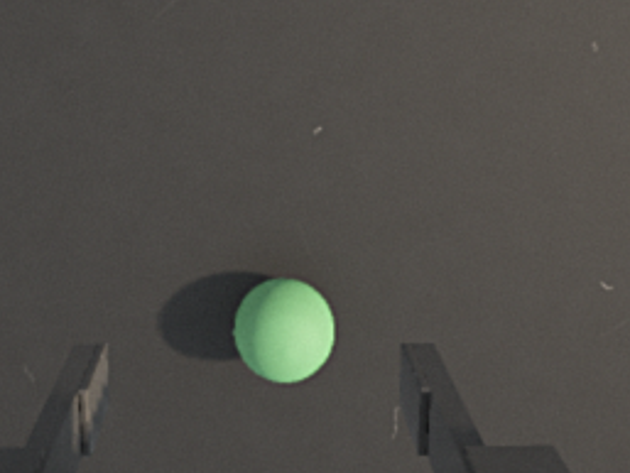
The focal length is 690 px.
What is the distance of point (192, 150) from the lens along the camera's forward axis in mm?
299

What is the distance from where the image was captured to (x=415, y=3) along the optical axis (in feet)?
0.95

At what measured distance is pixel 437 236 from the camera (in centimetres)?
32.7

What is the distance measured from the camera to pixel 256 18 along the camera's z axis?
0.28 meters

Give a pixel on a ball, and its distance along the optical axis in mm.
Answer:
[283, 329], 288 mm
